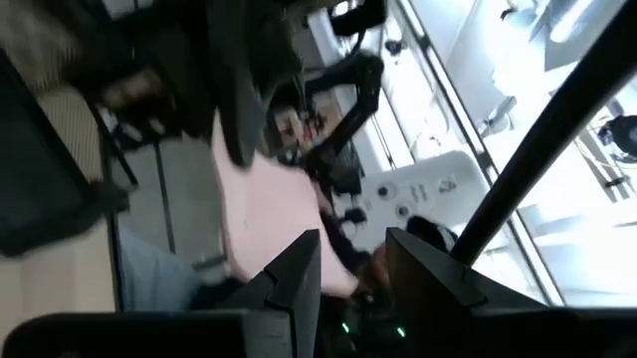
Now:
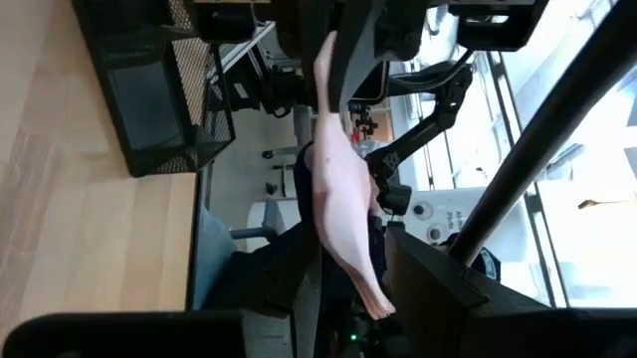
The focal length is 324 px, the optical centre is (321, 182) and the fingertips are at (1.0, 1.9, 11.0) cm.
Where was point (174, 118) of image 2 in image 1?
[65, 182]
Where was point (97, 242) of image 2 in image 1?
out of view
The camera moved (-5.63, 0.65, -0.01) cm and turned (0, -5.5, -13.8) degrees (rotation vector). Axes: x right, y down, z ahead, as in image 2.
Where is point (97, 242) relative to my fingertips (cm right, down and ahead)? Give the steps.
In image 1: out of view, so can't triangulate
Estimated depth ≈ 20.8 cm
Right of the camera ≈ -14.6 cm
Down from the camera ≈ 3.9 cm
Offset = (right, down, depth) - fingertips = (-14.6, 3.9, 20.8) - (1.0, 1.9, 11.0) = (-15.6, 2.0, 9.8) cm
Is that point where the fingertips would close? no
